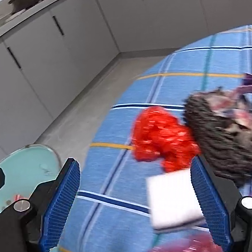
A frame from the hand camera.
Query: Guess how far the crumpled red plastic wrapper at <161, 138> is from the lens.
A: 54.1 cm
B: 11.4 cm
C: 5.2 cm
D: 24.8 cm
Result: D
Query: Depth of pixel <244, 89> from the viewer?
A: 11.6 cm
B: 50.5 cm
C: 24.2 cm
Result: C
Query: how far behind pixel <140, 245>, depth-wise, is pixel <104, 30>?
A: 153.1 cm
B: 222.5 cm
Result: A
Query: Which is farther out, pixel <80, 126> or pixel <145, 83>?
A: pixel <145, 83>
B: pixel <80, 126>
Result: B
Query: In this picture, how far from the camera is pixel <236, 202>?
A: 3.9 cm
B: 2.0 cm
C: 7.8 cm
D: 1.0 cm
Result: C
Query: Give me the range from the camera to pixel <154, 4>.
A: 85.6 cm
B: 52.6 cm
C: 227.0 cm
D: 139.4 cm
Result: D
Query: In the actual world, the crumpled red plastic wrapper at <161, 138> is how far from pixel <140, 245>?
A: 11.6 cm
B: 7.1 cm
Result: A
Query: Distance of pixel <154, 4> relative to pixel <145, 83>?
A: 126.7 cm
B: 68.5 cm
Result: A
